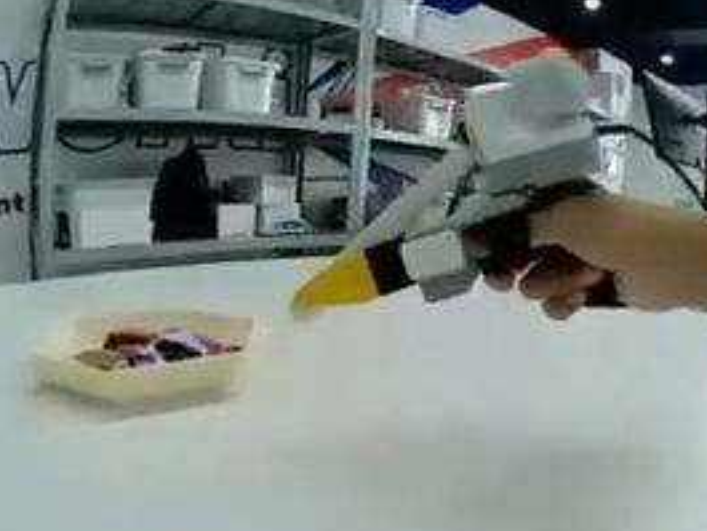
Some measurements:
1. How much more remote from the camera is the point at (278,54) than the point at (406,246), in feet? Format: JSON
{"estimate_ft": 9.0}
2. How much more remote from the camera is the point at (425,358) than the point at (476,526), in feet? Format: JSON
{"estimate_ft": 1.0}
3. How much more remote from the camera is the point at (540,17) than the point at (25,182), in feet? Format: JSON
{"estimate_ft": 6.4}
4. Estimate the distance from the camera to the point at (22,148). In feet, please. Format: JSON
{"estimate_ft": 7.6}
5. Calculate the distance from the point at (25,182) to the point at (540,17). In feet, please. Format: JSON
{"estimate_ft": 13.2}
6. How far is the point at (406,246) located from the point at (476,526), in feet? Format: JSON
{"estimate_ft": 0.5}
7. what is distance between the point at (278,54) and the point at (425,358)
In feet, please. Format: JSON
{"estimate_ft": 9.3}
